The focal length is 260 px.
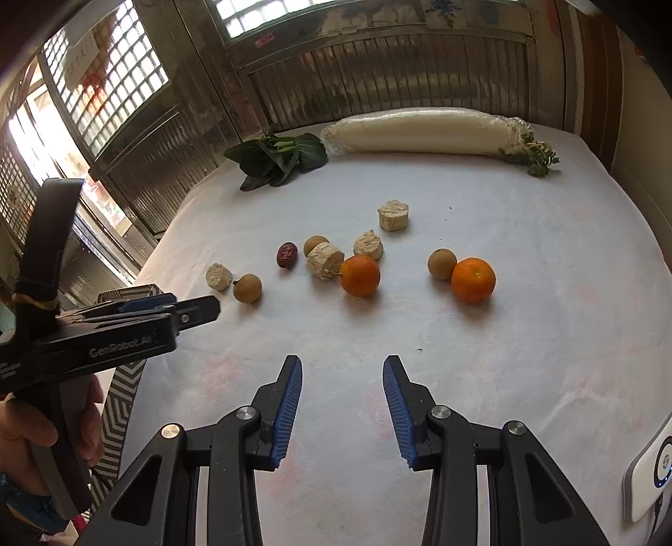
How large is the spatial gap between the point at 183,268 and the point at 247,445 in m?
0.33

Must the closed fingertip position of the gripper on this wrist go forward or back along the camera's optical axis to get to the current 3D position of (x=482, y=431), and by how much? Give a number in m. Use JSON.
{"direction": "back", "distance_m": 0.062}

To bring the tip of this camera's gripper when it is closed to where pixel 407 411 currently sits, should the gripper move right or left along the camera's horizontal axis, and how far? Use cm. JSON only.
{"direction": "right", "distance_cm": 2.2}

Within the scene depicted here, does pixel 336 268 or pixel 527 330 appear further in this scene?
pixel 336 268

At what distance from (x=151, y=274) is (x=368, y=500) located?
16.86 inches

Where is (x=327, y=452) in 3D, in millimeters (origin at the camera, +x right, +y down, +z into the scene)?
(-7, 100, 147)

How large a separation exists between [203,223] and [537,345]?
0.46 m

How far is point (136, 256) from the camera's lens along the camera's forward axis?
1.57 meters

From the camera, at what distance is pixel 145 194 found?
77.3 cm

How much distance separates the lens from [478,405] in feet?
0.45

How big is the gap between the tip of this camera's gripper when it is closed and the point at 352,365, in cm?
5.1

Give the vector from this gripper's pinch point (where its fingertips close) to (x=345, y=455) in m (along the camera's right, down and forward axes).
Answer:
(0.003, 0.064, 0.013)

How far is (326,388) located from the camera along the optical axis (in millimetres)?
173

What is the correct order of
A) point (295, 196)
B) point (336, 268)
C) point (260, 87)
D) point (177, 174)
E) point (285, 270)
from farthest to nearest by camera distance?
point (177, 174) > point (260, 87) > point (295, 196) > point (285, 270) > point (336, 268)

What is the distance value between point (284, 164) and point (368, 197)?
0.17m

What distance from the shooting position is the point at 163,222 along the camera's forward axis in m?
0.91

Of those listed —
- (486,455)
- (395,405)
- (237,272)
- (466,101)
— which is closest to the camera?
(486,455)

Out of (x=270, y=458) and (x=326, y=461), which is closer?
(x=270, y=458)

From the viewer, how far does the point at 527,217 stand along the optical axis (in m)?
0.20

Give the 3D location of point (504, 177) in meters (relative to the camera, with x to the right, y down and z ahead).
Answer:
(0.206, -0.149, 0.247)

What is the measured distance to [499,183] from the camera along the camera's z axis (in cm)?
24.3

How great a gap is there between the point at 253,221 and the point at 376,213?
167 millimetres

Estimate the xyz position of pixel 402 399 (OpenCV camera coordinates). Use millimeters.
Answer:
(23, 36, 84)

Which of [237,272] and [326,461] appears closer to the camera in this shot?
[326,461]

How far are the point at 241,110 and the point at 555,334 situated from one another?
2.319 ft

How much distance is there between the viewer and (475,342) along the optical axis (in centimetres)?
16.1

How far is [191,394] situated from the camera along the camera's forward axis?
198mm
